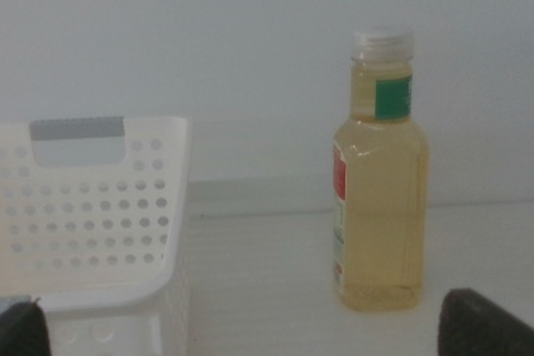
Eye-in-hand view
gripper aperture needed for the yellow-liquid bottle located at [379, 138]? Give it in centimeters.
around 6.1 centimeters
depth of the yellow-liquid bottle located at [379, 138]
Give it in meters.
around 0.424 meters
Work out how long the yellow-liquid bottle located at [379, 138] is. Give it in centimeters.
around 20.6 centimeters
